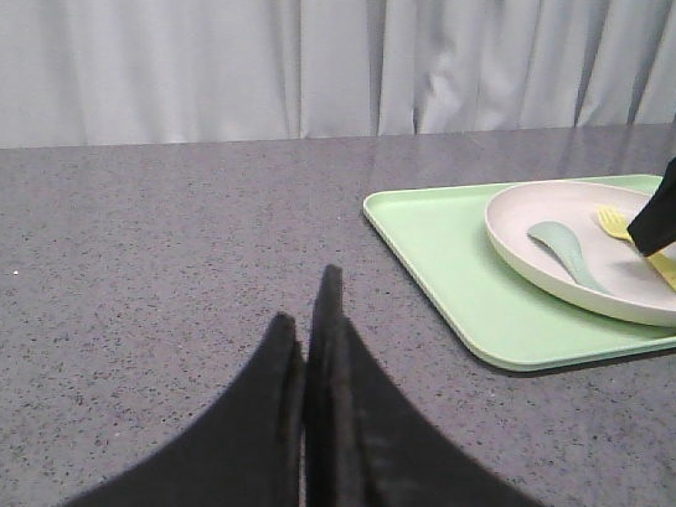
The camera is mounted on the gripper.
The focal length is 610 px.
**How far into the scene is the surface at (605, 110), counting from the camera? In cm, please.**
92.0 centimeters

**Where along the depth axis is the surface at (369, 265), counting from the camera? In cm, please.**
51.8 centimeters

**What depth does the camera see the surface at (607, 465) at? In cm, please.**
35.0 centimeters

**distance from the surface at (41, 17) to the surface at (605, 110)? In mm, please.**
773 millimeters

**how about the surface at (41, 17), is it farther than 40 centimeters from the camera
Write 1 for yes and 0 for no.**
1

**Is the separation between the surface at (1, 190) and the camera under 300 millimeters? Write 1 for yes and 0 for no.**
0

